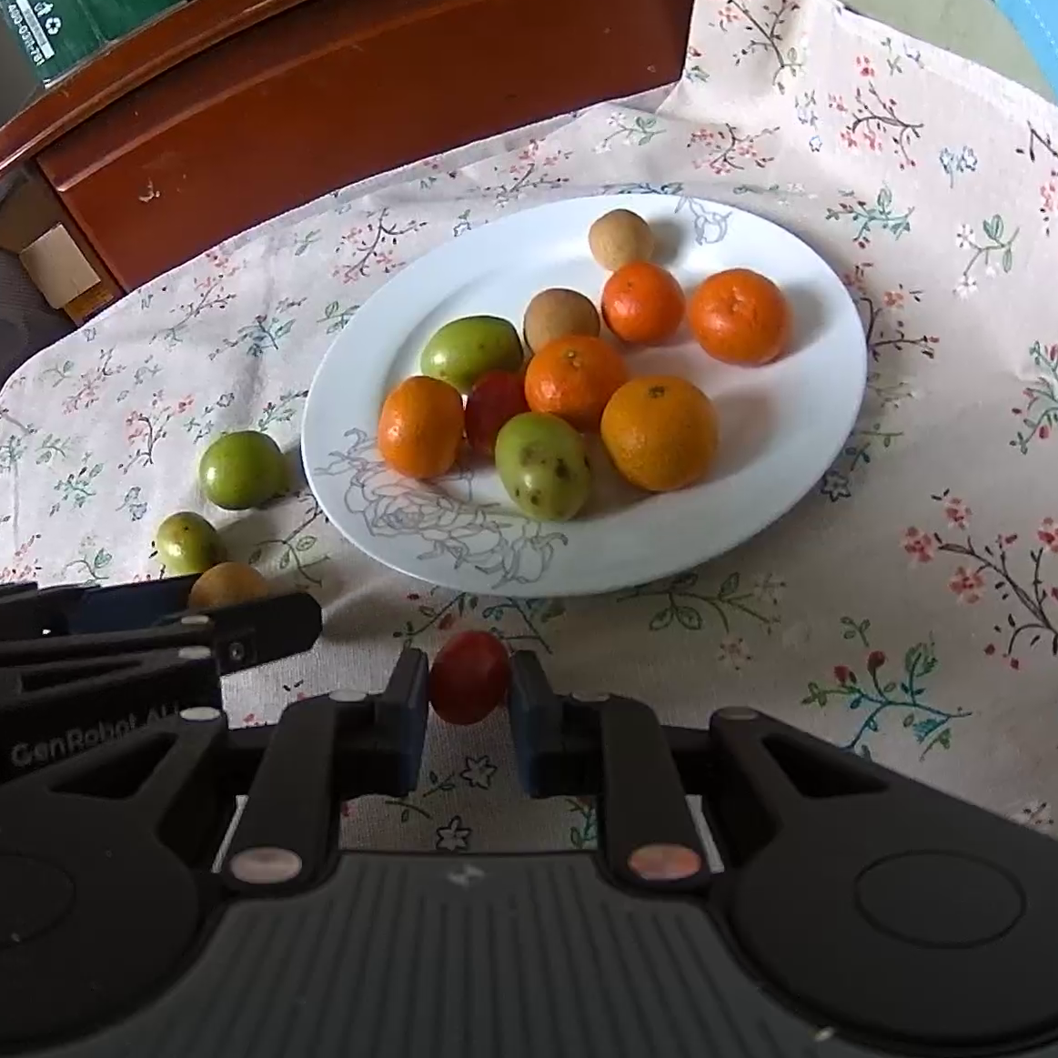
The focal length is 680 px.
| line length the red tomato at (470, 669) to the green fruit at (541, 459) (cm) | 7 |
| Distance (the tan fruit at (621, 237), the white plate at (455, 533)) (cm) | 14 |
| more distant of the red tomato at (470, 669) / the tan fruit at (621, 237) | tan fruit |
